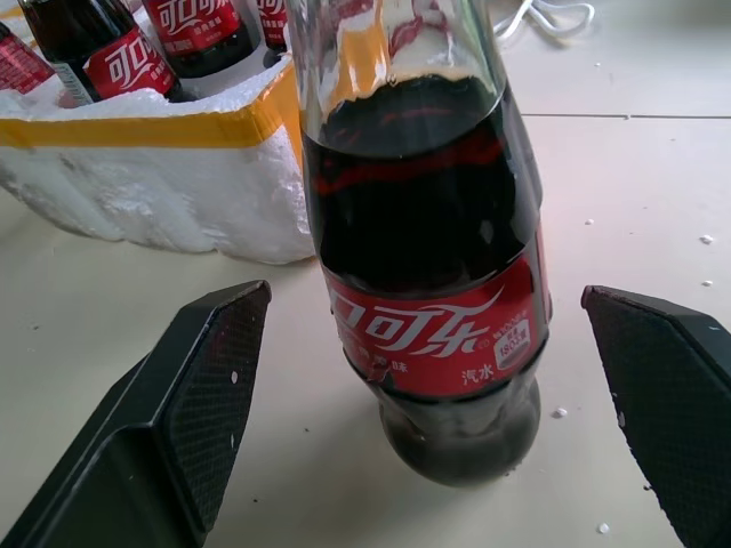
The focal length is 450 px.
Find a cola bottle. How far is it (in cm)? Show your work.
Pixel: (93, 42)
Edges: (60, 79), (138, 26)
Apparent size = sqrt((138 - 60)**2 + (79 - 26)**2) = 94 px
Actual size ~ 4.8 cm
Depth = focal length * actual size / apparent size = 450 * 4.8 / 94 = 23.0 cm
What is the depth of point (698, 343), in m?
0.067
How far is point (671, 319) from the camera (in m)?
0.073
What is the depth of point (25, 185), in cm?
26.5
